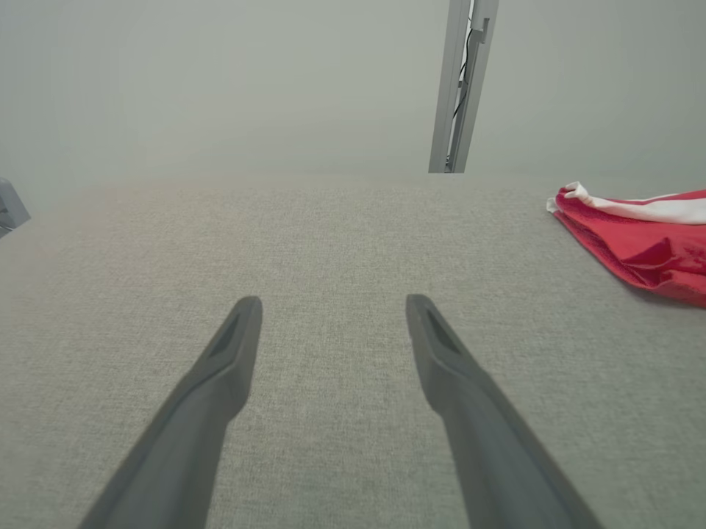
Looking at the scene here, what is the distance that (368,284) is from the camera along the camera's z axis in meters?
0.239

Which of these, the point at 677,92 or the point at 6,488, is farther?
the point at 677,92

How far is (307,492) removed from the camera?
0.464 feet

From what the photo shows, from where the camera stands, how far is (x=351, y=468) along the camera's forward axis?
14.9 cm

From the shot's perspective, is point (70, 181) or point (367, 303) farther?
point (70, 181)

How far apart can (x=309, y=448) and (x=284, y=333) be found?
6.8cm

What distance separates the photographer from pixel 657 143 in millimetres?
657

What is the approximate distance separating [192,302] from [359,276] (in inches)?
4.33

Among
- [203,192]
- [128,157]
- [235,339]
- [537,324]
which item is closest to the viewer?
[235,339]

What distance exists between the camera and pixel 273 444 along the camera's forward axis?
0.513ft

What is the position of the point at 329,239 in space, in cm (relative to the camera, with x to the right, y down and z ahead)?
(-1.8, -2.0, 28.5)

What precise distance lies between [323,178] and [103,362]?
283 mm

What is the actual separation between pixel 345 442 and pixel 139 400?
0.105 metres

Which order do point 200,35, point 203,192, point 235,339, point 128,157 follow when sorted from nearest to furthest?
point 235,339 → point 203,192 → point 200,35 → point 128,157

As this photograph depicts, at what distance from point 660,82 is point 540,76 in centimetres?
19.7

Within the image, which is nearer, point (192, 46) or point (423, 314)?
point (423, 314)

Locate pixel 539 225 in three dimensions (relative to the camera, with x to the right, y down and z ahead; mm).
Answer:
(152, -32, 300)

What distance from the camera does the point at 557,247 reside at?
0.893 feet

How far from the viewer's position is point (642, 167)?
2.239 ft

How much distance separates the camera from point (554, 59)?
0.595m

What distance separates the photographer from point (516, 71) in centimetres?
61.2

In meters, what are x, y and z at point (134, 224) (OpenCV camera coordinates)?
(-0.200, -0.037, 0.323)

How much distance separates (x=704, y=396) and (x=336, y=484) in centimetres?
18.4
